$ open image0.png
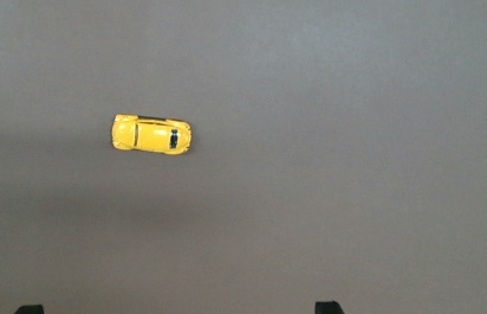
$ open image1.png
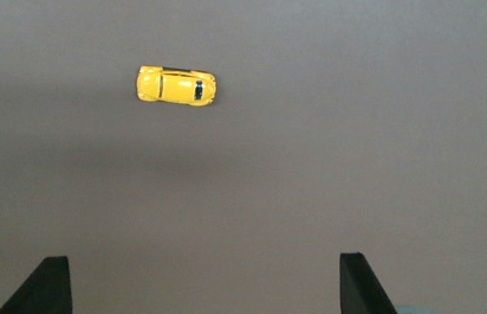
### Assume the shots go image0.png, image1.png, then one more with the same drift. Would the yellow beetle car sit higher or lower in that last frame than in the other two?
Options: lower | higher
higher

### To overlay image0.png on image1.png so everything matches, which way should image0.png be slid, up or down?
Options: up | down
up

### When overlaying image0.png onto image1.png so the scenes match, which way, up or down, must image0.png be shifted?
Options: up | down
up

